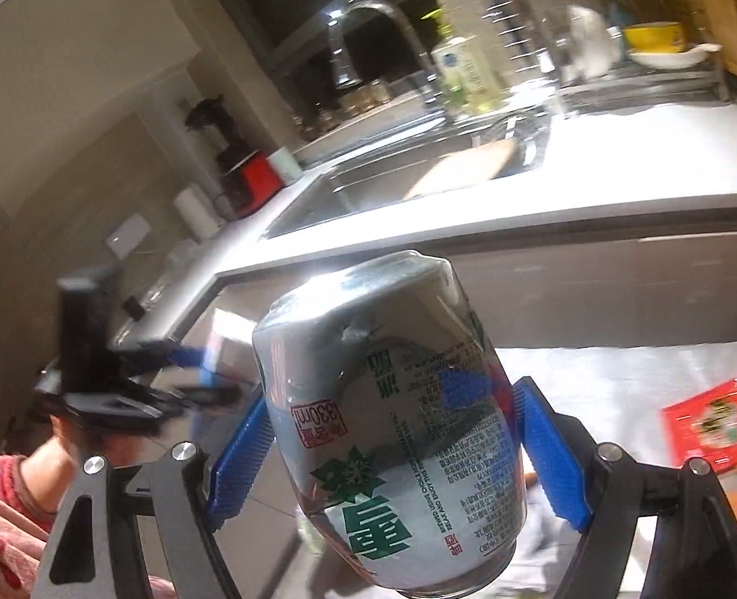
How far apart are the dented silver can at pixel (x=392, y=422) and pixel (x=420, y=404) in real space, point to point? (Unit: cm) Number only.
0.9
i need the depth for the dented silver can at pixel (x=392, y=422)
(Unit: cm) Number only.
8.6
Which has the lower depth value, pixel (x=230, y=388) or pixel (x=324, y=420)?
pixel (x=324, y=420)
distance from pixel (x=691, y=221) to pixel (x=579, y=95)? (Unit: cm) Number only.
34.3
